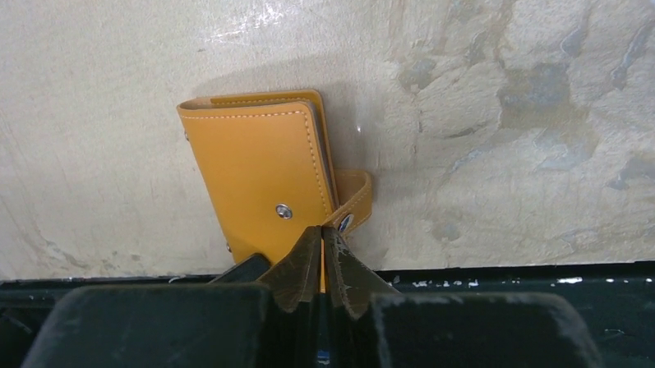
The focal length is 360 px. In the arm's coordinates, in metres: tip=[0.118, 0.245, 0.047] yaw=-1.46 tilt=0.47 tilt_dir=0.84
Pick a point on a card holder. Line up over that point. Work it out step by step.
Card holder: at (279, 190)
Going straight down, the gripper lands at: (340, 208)
Offset right in the image: about -0.025 m
Offset up in the image: about 0.012 m
Image right, in the arm's axes = (cos(yaw), sin(yaw)) = (cos(-1.46), sin(-1.46)) = (0.111, -0.994)
Image up, in the arm's axes = (-sin(yaw), cos(yaw)) = (0.994, 0.111)
Move = offset right * image right + offset up * image up = -0.025 * (0.111, -0.994) + 0.012 * (0.994, 0.111) = (0.009, 0.026) m
Target = tip + move = (0.118, 0.245) + (0.009, 0.026) = (0.127, 0.271) m
Length of the move = sqrt(0.009^2 + 0.026^2) = 0.028 m
Already lined up (within 0.02 m)? 0.028 >= 0.02, so no
